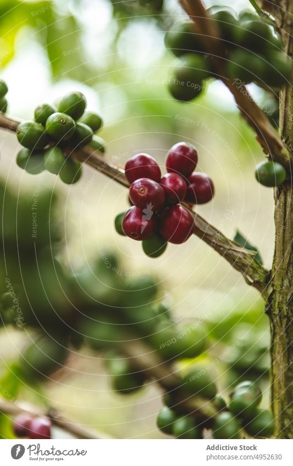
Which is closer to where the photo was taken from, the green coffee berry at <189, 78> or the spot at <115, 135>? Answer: the green coffee berry at <189, 78>
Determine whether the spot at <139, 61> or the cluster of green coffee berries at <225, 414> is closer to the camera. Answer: the cluster of green coffee berries at <225, 414>
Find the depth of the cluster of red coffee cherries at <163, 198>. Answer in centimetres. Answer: approximately 22.7 cm
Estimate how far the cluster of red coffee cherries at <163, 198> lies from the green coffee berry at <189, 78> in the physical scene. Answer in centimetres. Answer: approximately 4.8 cm
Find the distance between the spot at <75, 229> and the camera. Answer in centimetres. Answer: approximately 34.9 cm
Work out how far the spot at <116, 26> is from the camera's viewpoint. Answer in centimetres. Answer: approximately 30.9 cm
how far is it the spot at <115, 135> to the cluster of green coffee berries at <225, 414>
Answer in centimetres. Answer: approximately 15.7 cm
